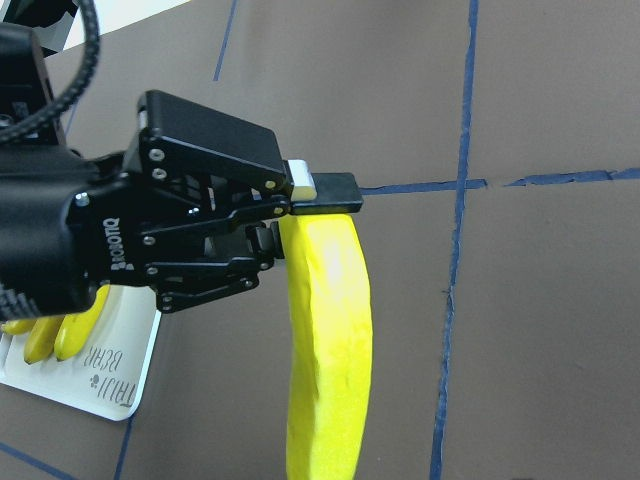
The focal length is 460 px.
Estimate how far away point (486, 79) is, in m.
0.49
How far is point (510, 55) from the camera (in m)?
0.48
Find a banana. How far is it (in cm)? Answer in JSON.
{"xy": [330, 302], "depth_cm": 20.4}
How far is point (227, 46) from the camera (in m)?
0.74
